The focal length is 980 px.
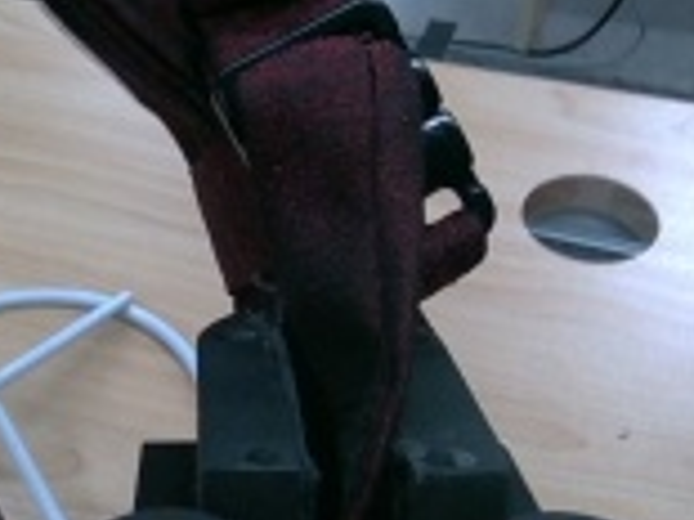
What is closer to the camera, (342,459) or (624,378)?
(342,459)

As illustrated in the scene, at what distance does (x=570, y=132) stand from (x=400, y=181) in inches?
13.65

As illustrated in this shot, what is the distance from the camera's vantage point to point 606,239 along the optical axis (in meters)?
0.374

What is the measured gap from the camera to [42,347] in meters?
0.314

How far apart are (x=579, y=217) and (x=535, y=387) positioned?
0.288 feet

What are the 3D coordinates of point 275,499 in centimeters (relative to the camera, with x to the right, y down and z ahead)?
(-0.6, 1.9, 7.7)

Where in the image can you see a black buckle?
(441, 168)

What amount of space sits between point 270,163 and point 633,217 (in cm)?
31.4

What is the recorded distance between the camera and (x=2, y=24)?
1.609ft

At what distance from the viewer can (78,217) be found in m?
0.384

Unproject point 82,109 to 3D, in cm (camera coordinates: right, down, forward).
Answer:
(-12.0, -6.7, 43.6)

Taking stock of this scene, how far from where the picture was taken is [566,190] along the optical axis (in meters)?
0.395

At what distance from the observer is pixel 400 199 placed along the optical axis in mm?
89

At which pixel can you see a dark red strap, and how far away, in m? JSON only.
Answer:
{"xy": [297, 56], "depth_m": 0.090}

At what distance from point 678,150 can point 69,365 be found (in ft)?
0.838

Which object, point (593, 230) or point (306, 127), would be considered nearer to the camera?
point (306, 127)

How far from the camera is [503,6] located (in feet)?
5.812

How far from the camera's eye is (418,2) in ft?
5.889
